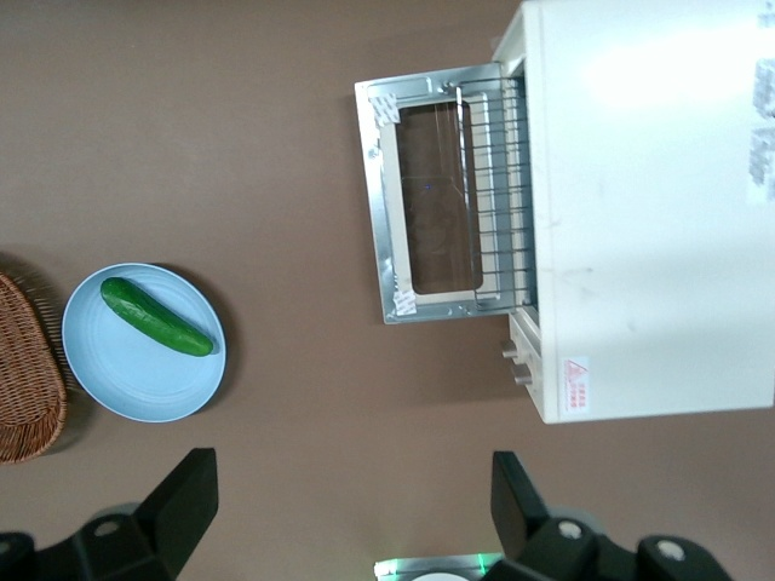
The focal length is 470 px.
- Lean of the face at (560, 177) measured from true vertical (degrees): 87
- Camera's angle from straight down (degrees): 13
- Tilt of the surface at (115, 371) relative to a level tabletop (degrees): 13
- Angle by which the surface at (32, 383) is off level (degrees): 2
